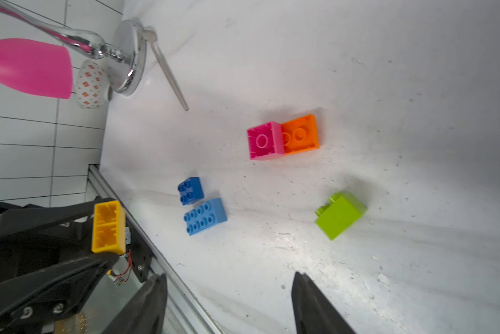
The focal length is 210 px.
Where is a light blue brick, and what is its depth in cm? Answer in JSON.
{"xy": [205, 220], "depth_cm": 28.2}
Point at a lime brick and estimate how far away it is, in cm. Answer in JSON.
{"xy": [340, 214], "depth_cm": 16.6}
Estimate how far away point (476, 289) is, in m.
0.140
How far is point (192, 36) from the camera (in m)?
0.331
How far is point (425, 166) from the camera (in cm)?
15.6
